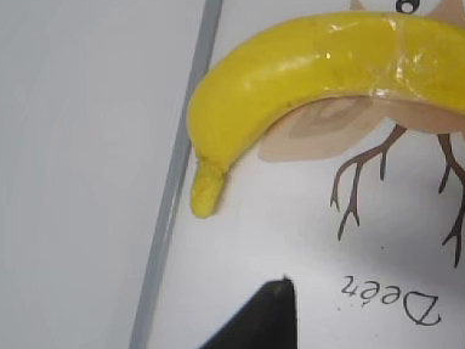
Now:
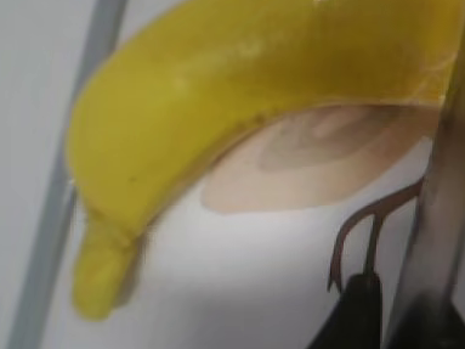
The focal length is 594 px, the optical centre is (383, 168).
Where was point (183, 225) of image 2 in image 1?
[249, 168]
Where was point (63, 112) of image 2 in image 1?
[182, 105]
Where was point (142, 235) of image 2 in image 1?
[226, 173]
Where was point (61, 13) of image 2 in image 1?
[181, 50]
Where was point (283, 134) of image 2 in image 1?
[304, 116]
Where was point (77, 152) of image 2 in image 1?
[196, 122]
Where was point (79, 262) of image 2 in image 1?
[194, 184]
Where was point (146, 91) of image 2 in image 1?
[231, 90]
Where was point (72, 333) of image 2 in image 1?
[187, 229]
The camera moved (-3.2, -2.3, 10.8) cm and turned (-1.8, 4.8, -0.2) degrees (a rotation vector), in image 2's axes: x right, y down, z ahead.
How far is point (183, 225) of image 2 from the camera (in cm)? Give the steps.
Match in image 1: (249, 168)
Lens distortion: small
Without the rotation = (249, 168) rotated by (1.8, -4.8, 0.2) degrees = (196, 149)
Parallax in y = 149 - 225 = -76 px
Pixels from centre = 149 - 168 = -19 px
Depth = (focal length · move down - pixels from centre · move ahead) / parallax = (594 · (-2.3) - (-19) · 10.8) / (-76) = (-1366.2 - (-205.2)) / (-76) = -1161 / (-76) = 15.3 cm
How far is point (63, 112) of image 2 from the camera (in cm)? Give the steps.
Match in image 1: (182, 105)
Lens distortion: small
Without the rotation = (182, 105) rotated by (1.8, -4.8, 0.2) degrees = (124, 83)
Parallax in x = 124 - 63 = 61 px
Pixels from centre = 124 - 383 = -259 px
Depth = (focal length · move right - pixels from centre · move ahead) / parallax = (594 · (-3.2) - (-259) · 10.8) / 61 = (-1900.8 - (-2797.2)) / 61 = 896.4 / 61 = 14.7 cm
